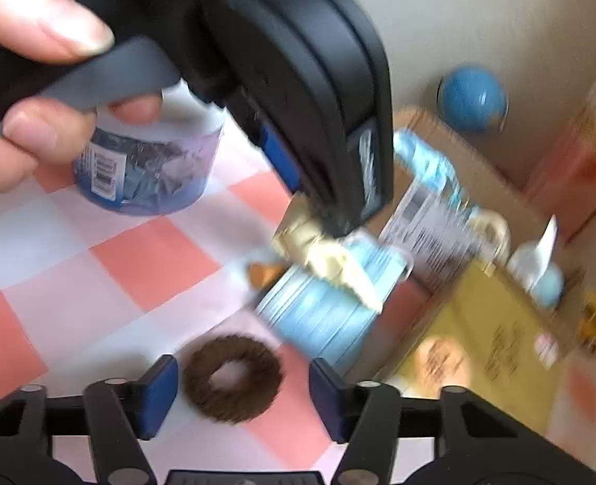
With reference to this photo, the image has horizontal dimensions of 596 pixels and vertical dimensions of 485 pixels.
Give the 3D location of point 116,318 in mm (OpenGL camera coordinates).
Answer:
(-89, -37, -175)

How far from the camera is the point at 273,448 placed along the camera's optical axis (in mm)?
162

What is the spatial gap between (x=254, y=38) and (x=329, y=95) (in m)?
0.018

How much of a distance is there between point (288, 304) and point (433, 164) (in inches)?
7.94

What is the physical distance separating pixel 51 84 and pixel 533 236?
38.4 centimetres

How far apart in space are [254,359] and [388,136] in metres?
0.137

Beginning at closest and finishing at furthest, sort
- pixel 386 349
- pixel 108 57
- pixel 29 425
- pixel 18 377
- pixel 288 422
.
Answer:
pixel 29 425 → pixel 108 57 → pixel 18 377 → pixel 288 422 → pixel 386 349

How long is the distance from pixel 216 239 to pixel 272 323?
71 millimetres

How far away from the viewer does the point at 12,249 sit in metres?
0.175

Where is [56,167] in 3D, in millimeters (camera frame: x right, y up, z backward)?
(-165, 56, -231)

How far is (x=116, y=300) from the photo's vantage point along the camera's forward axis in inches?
7.17

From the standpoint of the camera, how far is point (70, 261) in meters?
0.186

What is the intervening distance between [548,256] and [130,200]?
295mm

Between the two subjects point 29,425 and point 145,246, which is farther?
point 145,246

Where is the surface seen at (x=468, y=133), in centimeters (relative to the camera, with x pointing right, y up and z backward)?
(49.2, 31.4, -101.3)

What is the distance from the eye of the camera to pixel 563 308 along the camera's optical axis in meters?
0.279

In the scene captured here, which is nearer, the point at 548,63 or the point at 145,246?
the point at 145,246

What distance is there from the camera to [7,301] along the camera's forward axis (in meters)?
0.154

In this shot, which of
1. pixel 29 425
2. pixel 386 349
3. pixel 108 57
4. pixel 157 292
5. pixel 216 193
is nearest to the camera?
pixel 29 425

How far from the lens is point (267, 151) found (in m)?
0.181

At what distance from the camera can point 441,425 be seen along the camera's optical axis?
0.245 feet

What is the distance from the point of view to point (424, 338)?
16.5 centimetres
